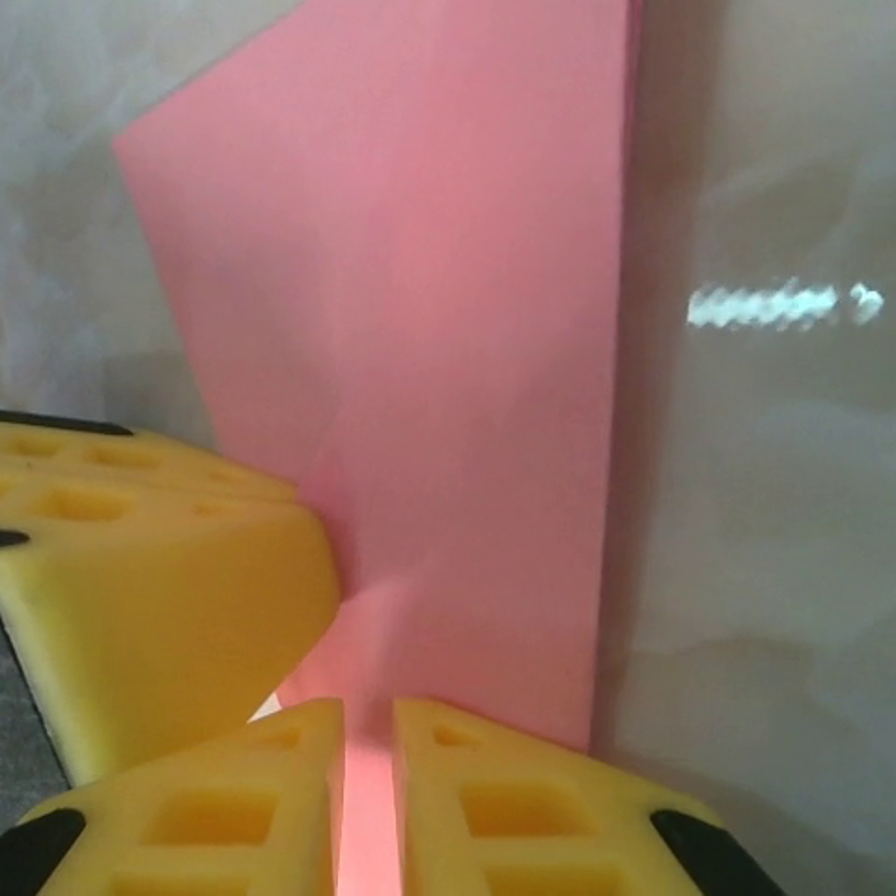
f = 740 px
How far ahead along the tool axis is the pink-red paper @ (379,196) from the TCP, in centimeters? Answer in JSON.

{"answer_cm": 1.4}

